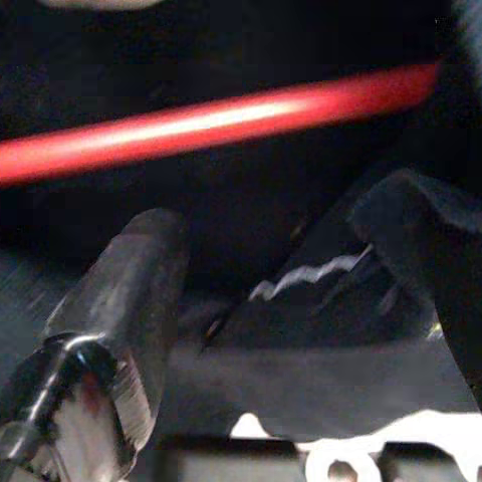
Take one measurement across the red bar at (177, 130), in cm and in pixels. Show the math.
Physical size: about 1.1 cm
Endpoints: (174, 109), (182, 152)
Size in pixels = sqrt((182 - 174)^2 + (152 - 109)^2) = 44 px
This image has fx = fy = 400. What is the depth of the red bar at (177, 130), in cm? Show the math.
Depth = focal length * physical size / size in pixels = 400 * 1.1 / 44 = 10.0 cm
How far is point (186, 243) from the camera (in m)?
0.092
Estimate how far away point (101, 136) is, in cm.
10.1
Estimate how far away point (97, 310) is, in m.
0.058
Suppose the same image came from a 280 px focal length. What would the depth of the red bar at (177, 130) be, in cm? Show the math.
Depth = focal length * physical size / size in pixels = 280 * 1.1 / 44 = 7.0 cm
